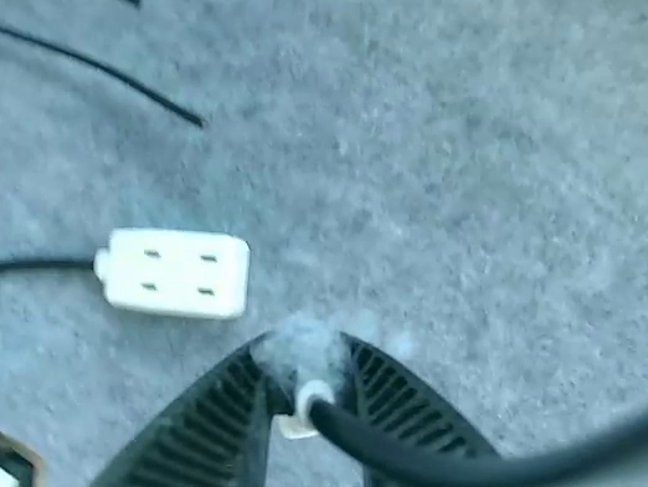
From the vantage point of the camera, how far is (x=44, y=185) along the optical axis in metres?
0.231

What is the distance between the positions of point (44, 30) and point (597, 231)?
0.769 feet

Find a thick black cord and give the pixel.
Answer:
(541, 457)

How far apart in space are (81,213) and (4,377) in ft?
0.233

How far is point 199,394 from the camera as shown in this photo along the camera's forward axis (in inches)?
4.08

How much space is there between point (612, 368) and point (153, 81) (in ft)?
0.695

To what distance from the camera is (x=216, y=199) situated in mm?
224

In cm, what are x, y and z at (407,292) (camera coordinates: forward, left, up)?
(21.5, -3.2, -1.9)

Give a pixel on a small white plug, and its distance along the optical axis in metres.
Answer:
(299, 420), 0.114 metres

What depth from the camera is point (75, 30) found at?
0.763 feet

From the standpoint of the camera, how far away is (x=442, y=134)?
21.7 cm

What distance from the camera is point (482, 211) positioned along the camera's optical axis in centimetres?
21.5

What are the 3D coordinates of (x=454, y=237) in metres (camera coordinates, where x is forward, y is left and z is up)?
(0.215, -0.051, 0.002)

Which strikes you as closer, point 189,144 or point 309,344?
point 309,344

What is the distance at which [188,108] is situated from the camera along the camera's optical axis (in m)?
0.226

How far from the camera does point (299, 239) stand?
0.220m

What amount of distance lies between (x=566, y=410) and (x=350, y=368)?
5.26 inches

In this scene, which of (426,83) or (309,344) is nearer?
(309,344)
